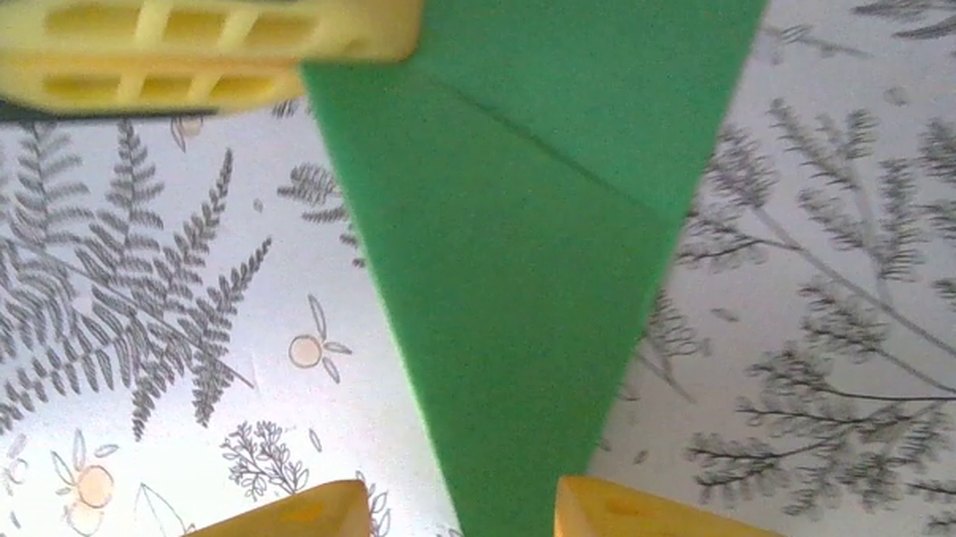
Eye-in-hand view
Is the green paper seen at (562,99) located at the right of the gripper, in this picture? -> Yes
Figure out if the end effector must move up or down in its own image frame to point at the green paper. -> up
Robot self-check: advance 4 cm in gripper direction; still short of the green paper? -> Yes
